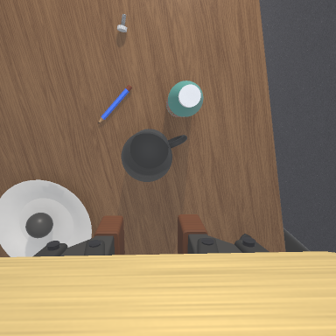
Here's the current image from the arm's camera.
closest to lens, the bottle at (186, 99) or the bolt at (122, 25) ... the bottle
the ball at (40, 225) / the bolt at (122, 25) distance ... 44 cm
the pencil at (115, 103) range from camera ... 48 cm
depth reading for the plate at (40, 200) ... 52 cm
camera depth of the surface at (82, 29) ... 45 cm
